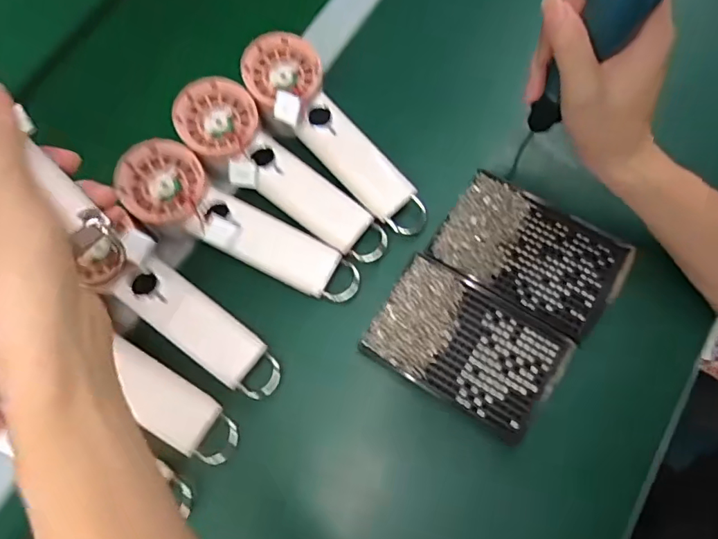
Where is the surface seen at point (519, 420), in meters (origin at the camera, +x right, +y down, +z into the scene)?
(0.115, 0.108, 0.358)

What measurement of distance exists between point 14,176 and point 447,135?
711 millimetres

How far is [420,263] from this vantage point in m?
0.39

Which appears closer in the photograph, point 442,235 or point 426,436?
point 442,235

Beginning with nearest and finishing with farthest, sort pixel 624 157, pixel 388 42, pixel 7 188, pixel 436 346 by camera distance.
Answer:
1. pixel 7 188
2. pixel 624 157
3. pixel 436 346
4. pixel 388 42

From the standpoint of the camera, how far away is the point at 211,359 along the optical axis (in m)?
0.38

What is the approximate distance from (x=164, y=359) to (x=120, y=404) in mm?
157

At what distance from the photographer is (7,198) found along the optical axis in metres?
0.23

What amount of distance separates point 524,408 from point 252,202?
26.1 cm

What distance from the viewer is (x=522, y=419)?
359mm

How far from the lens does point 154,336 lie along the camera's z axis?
0.39 metres

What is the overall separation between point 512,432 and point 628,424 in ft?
0.42

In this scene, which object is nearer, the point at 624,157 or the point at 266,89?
the point at 624,157

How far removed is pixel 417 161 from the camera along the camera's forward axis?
0.88m

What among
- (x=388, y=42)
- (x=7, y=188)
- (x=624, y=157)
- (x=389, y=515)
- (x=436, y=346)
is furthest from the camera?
(x=388, y=42)

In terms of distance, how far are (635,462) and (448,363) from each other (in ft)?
0.60

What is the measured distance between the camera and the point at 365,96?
0.78 meters

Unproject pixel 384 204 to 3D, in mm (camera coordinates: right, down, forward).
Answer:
(21, -52, 410)

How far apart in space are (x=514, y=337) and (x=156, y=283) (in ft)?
0.89

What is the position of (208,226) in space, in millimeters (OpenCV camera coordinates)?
(-113, -33, 387)

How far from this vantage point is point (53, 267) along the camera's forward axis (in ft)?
0.76

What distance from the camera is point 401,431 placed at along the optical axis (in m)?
0.45

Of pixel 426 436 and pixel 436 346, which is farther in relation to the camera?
pixel 426 436
